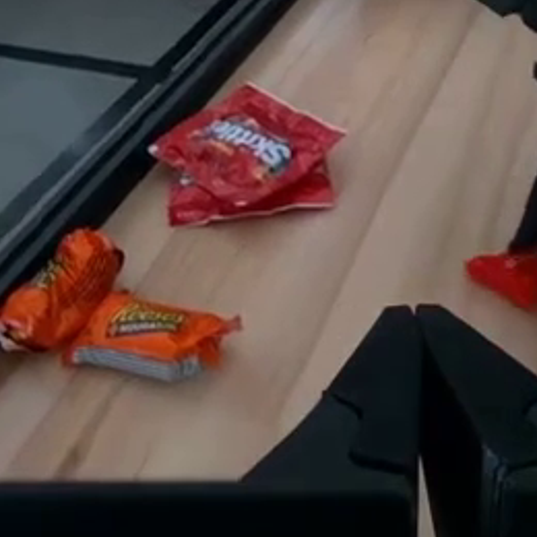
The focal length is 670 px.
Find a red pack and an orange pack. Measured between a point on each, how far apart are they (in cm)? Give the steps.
Red pack: pixel (248, 143), depth ~ 33.8 cm
Orange pack: pixel (42, 317), depth ~ 27.1 cm
Difference in the image plane ~ 10.8 cm
Depth difference = 33.8 - 27.1 = 6.7 cm
Total distance = sqrt(difference in the image plane**2 + depth difference**2) = sqrt(10.8**2 + 6.7**2) = 12.7 cm
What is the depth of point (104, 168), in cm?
34.7
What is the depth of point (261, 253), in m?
0.315
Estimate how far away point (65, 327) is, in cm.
27.7
